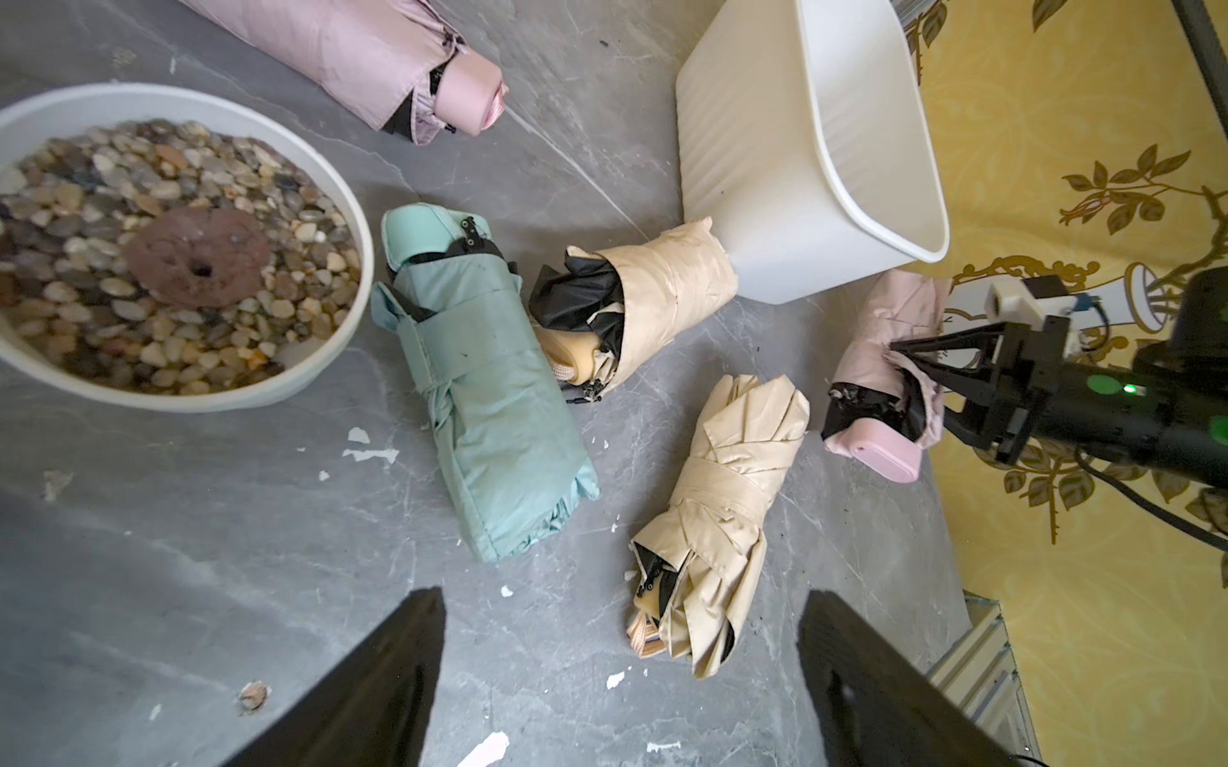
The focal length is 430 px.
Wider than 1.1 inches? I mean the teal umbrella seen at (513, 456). Yes
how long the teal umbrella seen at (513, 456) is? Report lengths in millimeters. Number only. 158
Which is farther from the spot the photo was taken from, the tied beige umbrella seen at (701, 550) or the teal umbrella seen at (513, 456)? tied beige umbrella
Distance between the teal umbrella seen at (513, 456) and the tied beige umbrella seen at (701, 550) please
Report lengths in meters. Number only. 0.125
